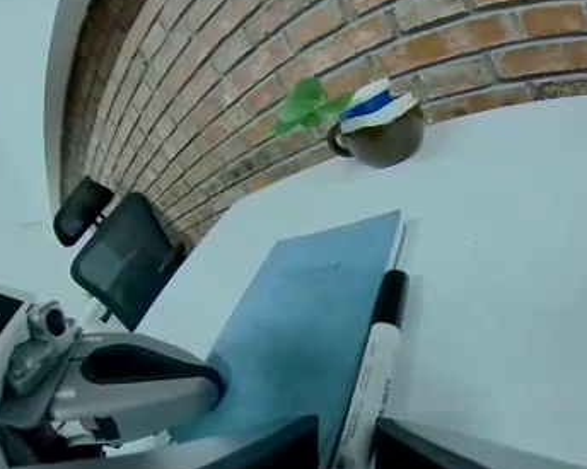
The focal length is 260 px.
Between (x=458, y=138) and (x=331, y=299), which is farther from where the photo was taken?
(x=458, y=138)

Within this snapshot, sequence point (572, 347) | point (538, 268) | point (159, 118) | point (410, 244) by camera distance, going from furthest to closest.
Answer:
point (159, 118), point (410, 244), point (538, 268), point (572, 347)

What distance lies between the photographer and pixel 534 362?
0.07m

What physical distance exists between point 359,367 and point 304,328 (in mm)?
54

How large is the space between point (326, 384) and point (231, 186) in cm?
77.9

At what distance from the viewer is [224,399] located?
158 millimetres

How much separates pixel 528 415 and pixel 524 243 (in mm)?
102

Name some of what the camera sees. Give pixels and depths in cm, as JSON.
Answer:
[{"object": "black office chair", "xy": [128, 253], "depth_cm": 112.3}]

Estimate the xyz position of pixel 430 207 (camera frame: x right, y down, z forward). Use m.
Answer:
(0.111, -0.027, 0.197)

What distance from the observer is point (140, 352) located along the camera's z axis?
0.17 metres

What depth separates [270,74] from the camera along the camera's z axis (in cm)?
53.2

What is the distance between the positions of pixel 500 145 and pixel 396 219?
14.8 cm

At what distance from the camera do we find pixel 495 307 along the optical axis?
0.330ft

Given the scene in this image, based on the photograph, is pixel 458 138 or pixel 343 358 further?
pixel 458 138

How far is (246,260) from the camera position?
0.34 m

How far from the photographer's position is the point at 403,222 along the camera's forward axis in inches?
7.95

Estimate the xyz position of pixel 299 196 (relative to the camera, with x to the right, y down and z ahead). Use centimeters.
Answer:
(0.8, -5.7, 40.3)

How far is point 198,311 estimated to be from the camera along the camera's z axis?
0.32 m
